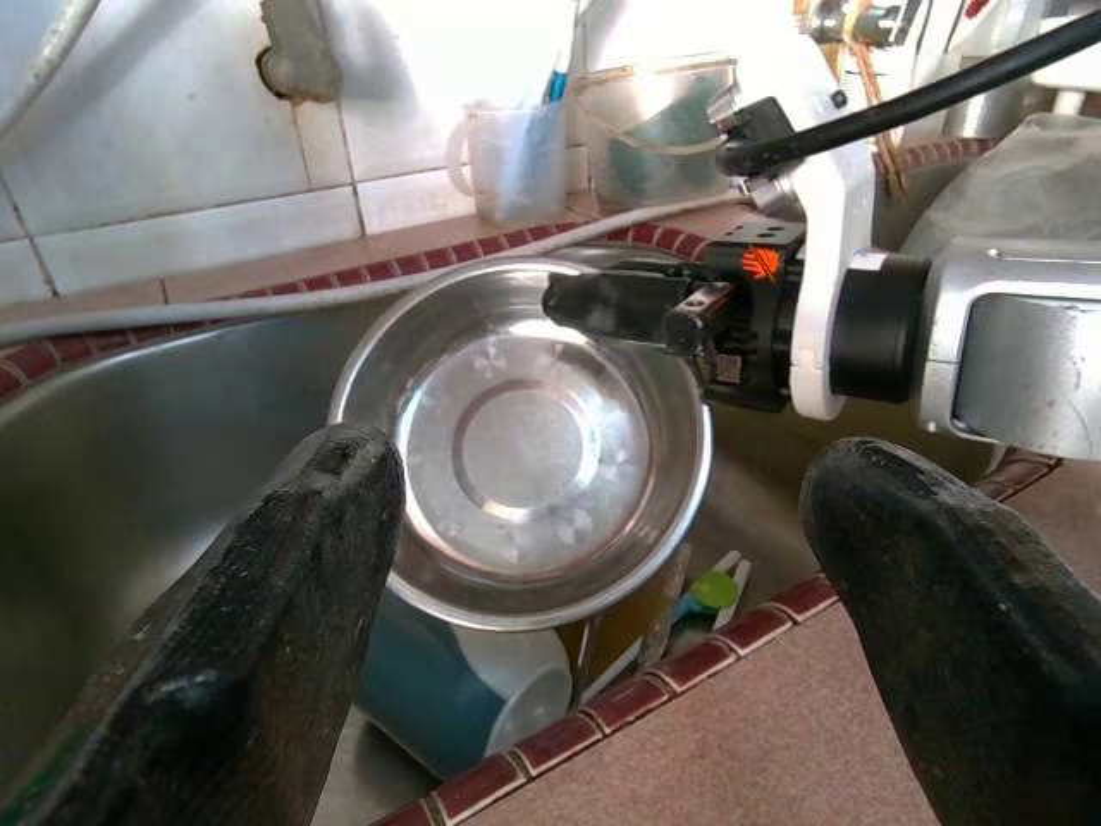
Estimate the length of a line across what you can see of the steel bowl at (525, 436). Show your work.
True size: about 14.4 cm
Edges: (464, 266), (590, 614)
Size in pixels = sqrt((590 - 464)^2 + (614 - 266)^2) = 370 px
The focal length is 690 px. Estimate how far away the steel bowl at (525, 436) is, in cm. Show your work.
Depth = focal length * true size / size in pixels = 690 * 14.4 / 370 = 26.9 cm
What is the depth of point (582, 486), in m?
0.28
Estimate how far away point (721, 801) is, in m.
0.14
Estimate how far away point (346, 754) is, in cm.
31.7
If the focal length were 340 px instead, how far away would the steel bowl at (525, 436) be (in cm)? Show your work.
Depth = focal length * true size / size in pixels = 340 * 14.4 / 370 = 13.2 cm
